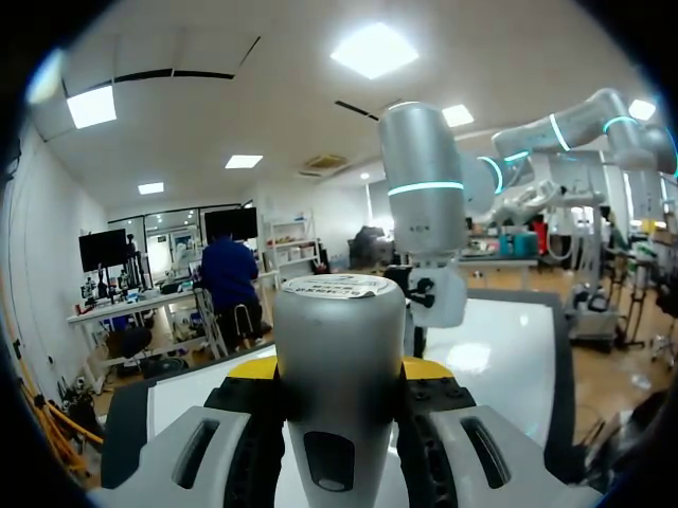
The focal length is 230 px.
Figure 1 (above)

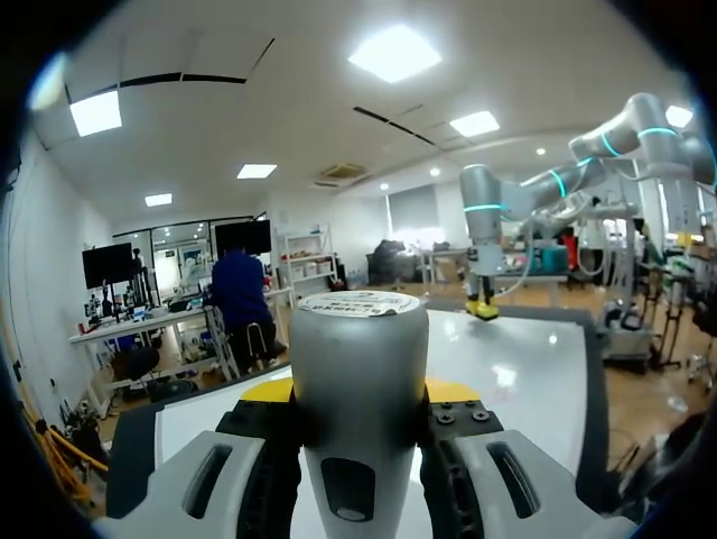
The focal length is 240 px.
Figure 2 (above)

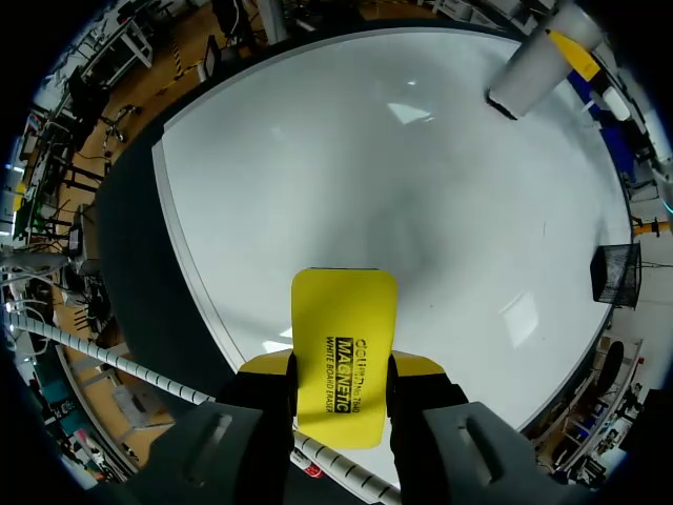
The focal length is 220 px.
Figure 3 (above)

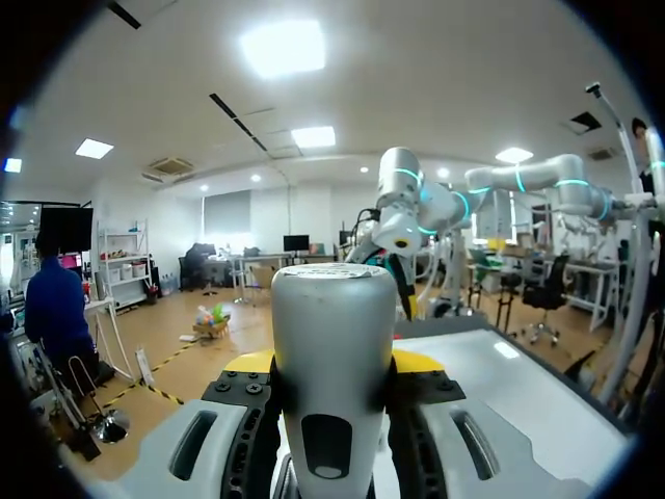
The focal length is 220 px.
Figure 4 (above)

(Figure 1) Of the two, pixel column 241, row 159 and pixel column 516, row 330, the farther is pixel column 241, row 159.
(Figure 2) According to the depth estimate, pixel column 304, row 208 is 16.9 feet from the camera.
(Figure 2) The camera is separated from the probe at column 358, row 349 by 0.2 feet.
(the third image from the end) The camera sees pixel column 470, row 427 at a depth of 0.2 feet.
